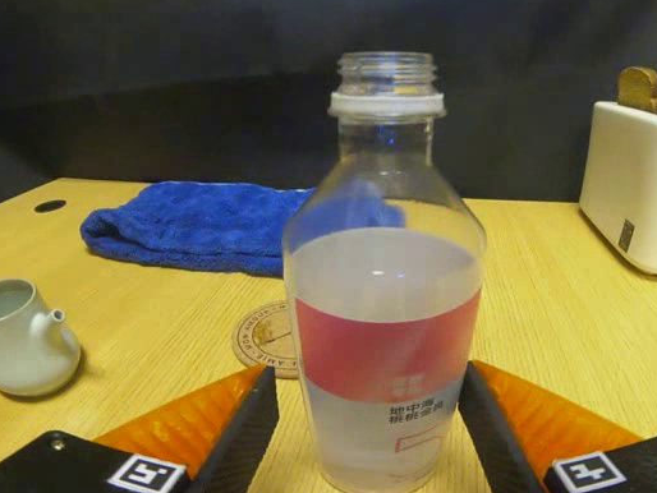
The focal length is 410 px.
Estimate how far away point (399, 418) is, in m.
0.11
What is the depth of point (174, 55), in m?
0.55
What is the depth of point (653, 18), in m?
0.42
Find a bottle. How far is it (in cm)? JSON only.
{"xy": [384, 233], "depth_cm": 9.6}
